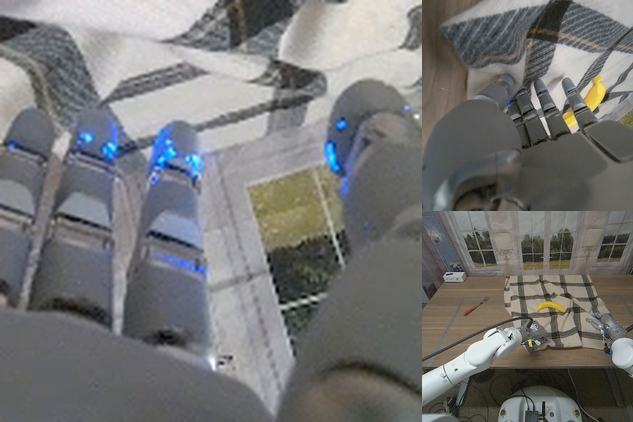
Q1. please estimate depth for the spot at pixel 253,205
Report lengths in centimeters. No need to be exact.
A1. 72

Q2. Verify: the spot at pixel 242,13 has smaller depth from the camera than the spot at pixel 317,110.
A2. Yes

Q3. Camera-to-spot at pixel 164,64 range? Report lengths in centimeters. No need to be exact.
A3. 40

Q4. What is the depth value of the spot at pixel 311,170? Report lengths in centimeters. No need to be exact.
A4. 72

Q5. Does the spot at pixel 417,44 fall at a range of less than 23 cm from the camera?
A5. No

Q6. Report the depth value at the spot at pixel 164,104. Report lengths in centimeters. No need to be exact.
A6. 49

